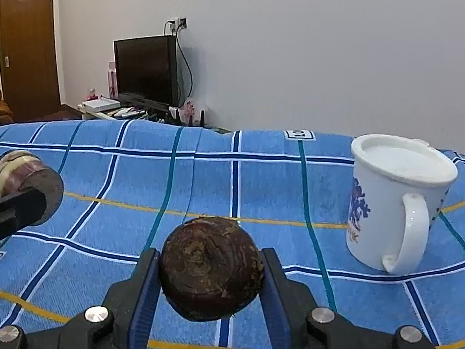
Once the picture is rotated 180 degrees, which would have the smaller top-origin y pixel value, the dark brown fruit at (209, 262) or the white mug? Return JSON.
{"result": "the dark brown fruit"}
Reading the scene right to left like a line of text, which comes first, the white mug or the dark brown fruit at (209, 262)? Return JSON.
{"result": "the white mug"}
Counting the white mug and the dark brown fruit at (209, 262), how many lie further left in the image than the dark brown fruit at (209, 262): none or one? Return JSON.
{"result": "none"}
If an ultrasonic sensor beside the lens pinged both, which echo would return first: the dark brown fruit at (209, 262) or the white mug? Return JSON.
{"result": "the dark brown fruit"}
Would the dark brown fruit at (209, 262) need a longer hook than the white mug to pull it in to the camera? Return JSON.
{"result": "no"}
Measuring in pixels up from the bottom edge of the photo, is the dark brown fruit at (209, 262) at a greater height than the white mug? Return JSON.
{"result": "no"}
